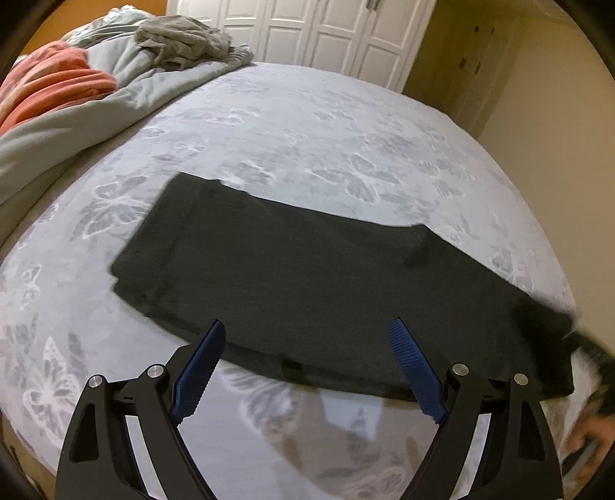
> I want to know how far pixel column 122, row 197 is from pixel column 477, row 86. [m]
Straight line: 3.763 m.
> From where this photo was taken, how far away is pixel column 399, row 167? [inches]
The depth is 17.2 in.
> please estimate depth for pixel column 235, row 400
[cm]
15.7 cm.
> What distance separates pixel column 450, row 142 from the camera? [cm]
Close to 70.6 cm.
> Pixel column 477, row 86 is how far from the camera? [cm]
194.8 cm from the camera.
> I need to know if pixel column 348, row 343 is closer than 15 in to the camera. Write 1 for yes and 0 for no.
1
